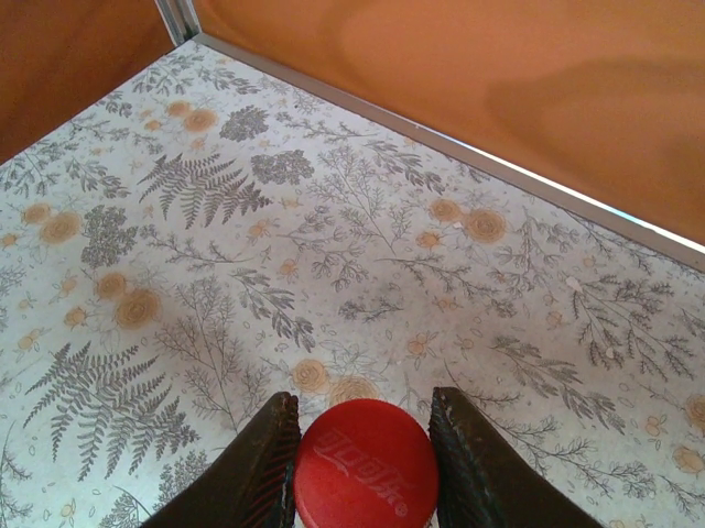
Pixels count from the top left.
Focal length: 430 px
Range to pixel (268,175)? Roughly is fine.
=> 46cm
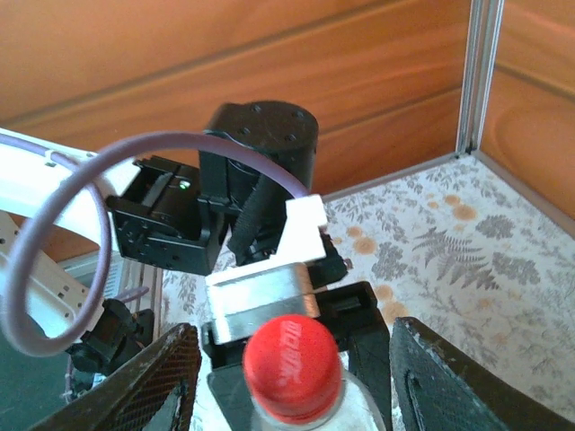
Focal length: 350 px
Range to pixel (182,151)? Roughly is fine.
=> 68cm
